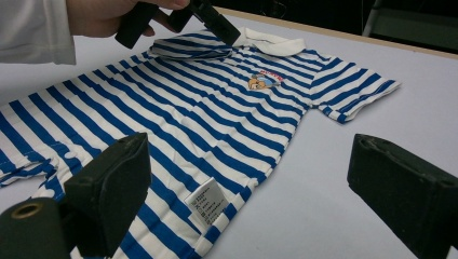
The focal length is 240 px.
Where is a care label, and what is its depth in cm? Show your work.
Location: (209, 201)
Endpoints: (192, 217), (222, 190)
Span in pixels = sqrt((222 - 192)^2 + (217 - 190)^2) = 40 px
Physical span ≈ 2.6 cm
Distance from the camera = focal length * physical span / span in pixels = 240 * 2.6 / 40 = 15.6 cm
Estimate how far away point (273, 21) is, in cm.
53.9
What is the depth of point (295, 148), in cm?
21.0
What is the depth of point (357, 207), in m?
0.166
